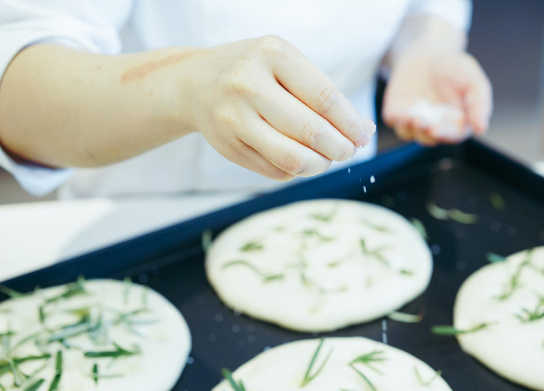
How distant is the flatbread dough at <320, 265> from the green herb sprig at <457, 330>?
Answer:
11.9 centimeters
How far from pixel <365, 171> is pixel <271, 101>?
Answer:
30.6 centimeters
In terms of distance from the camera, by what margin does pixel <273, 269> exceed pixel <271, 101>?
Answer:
18.2 centimeters
